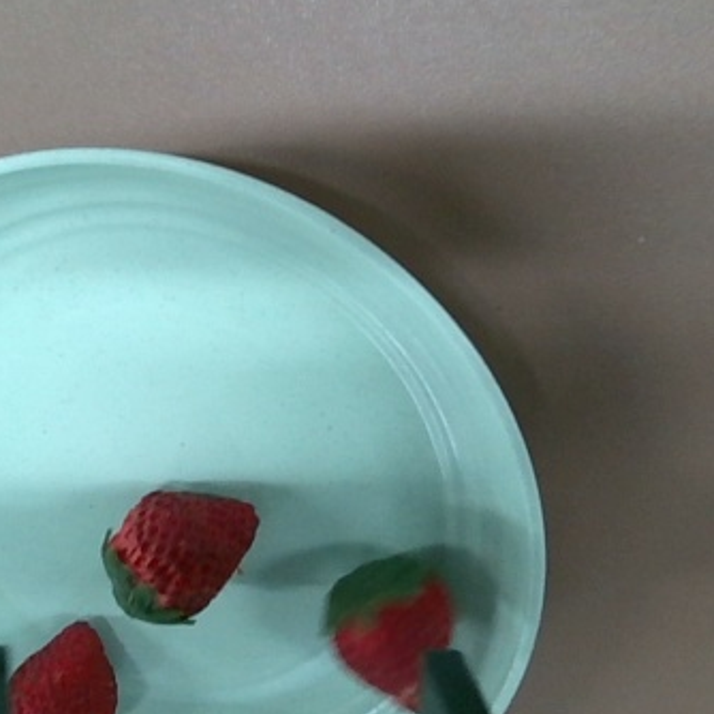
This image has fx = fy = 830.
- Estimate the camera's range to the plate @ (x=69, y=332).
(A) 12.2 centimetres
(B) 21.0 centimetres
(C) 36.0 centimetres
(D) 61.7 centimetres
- (B) 21.0 centimetres
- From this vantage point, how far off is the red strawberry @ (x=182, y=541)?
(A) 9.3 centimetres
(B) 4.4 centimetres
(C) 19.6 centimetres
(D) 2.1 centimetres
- (C) 19.6 centimetres
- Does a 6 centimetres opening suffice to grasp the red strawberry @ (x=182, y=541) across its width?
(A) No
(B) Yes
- (B) Yes
